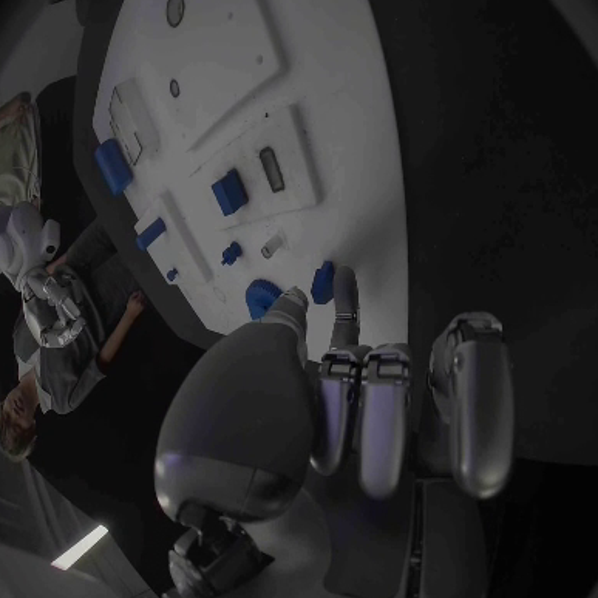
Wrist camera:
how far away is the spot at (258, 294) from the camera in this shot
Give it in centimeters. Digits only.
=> 21.3
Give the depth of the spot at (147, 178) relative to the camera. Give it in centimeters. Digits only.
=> 21.2
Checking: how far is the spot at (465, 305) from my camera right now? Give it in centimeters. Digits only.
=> 11.9
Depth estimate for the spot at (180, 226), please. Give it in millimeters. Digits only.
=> 220
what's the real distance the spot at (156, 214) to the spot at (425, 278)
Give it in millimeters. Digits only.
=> 290
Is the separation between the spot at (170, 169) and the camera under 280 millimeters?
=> Yep
